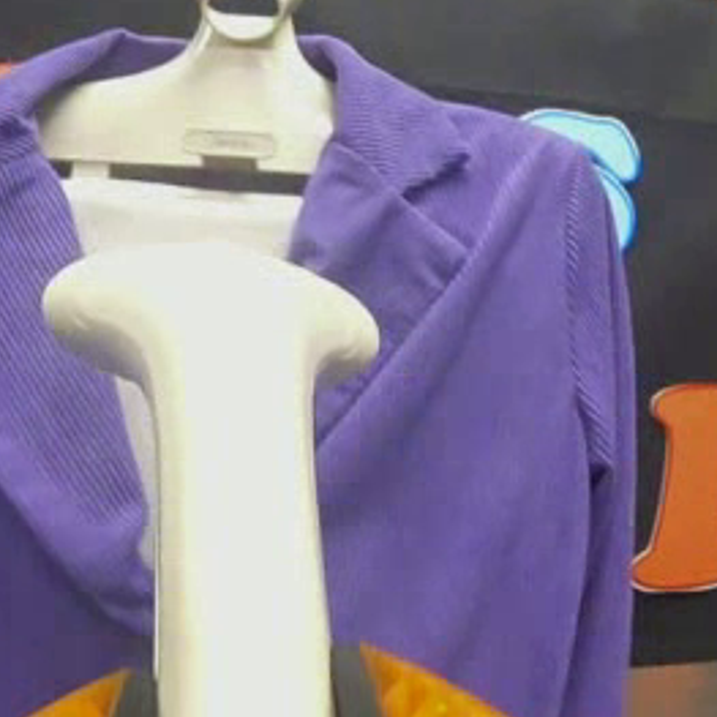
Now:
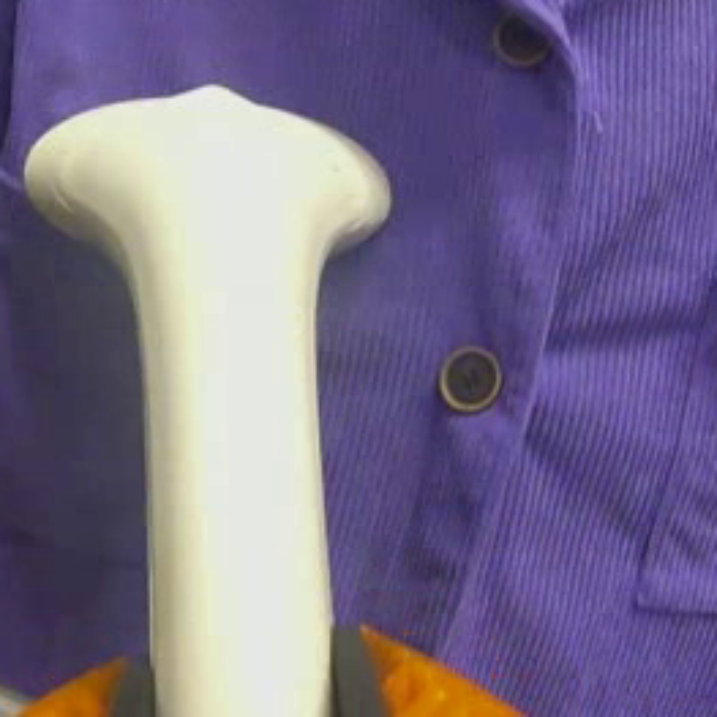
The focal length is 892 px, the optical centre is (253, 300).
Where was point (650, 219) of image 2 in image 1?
out of view
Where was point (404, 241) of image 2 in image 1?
out of view
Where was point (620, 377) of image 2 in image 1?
out of view
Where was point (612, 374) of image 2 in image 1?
out of view
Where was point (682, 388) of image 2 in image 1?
out of view
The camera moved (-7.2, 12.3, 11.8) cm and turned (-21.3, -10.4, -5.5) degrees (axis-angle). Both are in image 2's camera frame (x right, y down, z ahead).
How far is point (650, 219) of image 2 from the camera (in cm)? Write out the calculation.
Match in image 1: out of view, so can't triangulate
Depth by eye ≈ 27.8 cm
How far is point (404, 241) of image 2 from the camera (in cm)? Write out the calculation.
Match in image 1: out of view, so can't triangulate
Depth by eye ≈ 29.5 cm
